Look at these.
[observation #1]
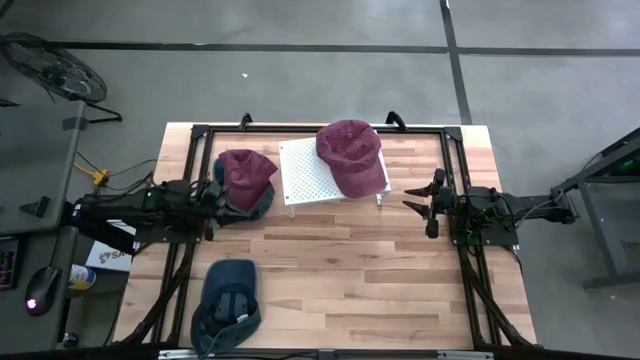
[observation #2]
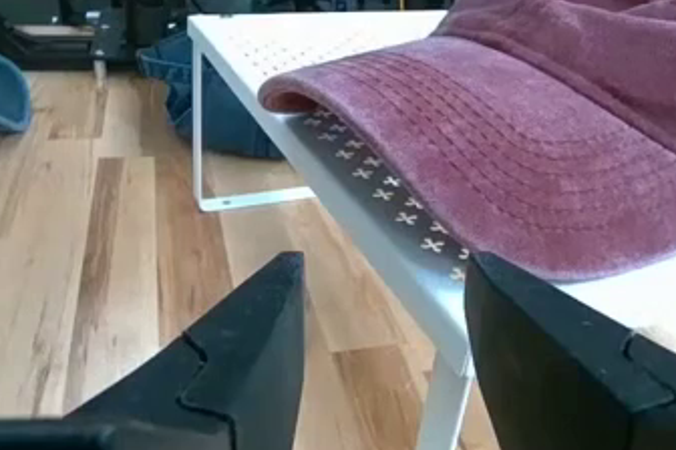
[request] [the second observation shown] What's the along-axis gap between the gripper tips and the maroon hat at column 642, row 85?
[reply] 0.106 m
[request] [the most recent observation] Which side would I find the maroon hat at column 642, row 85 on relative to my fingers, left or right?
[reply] Right
